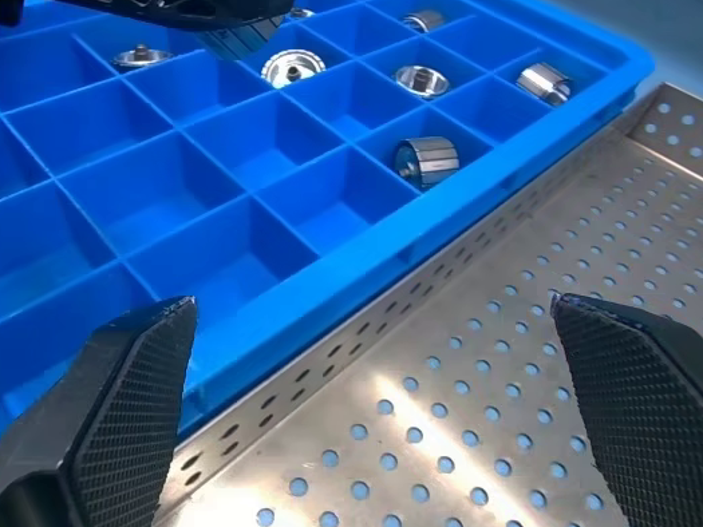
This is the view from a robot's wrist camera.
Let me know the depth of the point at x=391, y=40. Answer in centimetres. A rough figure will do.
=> ~33 centimetres.
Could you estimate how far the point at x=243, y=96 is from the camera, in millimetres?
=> ~287 millimetres.
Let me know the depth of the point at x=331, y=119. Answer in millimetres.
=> ~305 millimetres.
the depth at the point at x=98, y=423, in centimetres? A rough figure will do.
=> ~6 centimetres.
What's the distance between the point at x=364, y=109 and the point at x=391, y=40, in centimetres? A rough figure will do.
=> ~6 centimetres.
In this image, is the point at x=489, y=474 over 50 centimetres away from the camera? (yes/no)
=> No.
